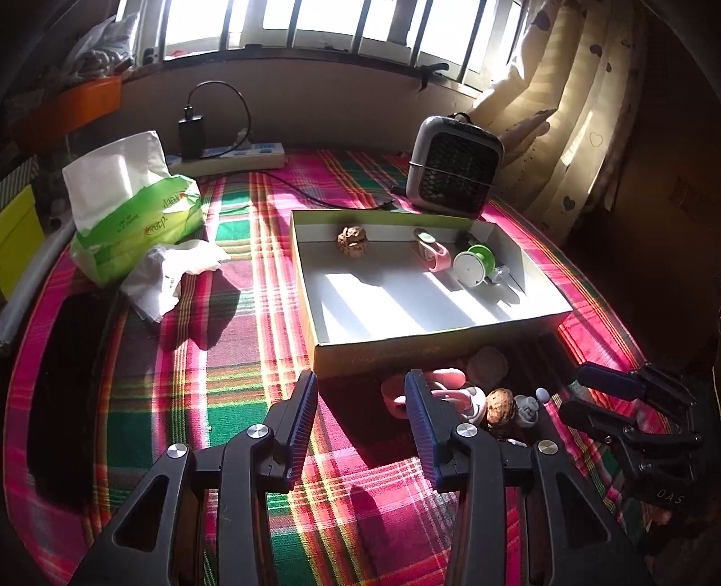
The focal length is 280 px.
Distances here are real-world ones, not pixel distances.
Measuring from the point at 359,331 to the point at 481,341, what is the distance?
0.09m

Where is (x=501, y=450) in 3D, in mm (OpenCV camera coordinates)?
(41, 42, 65)

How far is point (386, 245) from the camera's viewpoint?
27.1 centimetres

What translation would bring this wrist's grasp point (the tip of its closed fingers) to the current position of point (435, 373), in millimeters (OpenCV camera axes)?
(44, 4, 25)

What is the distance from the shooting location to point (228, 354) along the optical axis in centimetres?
16.2

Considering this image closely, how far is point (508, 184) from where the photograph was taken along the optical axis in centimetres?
68.8

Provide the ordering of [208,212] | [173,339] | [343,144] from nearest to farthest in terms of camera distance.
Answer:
[173,339] < [208,212] < [343,144]

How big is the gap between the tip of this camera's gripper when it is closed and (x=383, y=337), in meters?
0.03

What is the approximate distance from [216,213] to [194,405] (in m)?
0.22

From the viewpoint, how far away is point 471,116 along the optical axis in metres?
0.48

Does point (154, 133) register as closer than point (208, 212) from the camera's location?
Yes

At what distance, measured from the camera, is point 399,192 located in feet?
1.24

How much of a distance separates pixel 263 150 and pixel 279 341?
0.34 m

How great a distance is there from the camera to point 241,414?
0.456 feet

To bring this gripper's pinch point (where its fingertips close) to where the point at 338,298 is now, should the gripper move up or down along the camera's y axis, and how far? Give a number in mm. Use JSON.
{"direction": "up", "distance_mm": 41}

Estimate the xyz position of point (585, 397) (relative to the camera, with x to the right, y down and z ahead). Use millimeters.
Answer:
(210, 84, 186)

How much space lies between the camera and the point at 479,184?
31.1 centimetres

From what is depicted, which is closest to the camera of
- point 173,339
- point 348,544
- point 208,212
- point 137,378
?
point 348,544

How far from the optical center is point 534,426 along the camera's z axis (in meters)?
0.16

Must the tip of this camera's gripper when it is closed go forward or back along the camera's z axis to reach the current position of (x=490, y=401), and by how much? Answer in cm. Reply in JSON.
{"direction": "forward", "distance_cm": 2.0}

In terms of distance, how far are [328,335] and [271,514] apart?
0.12 metres

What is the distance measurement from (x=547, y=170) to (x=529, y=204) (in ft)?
0.42

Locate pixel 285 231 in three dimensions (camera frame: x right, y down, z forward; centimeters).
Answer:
(-7.3, -7.4, 26.1)

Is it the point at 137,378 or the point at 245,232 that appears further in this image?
the point at 245,232

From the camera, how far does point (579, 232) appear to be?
0.76 meters

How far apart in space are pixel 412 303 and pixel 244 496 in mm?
192
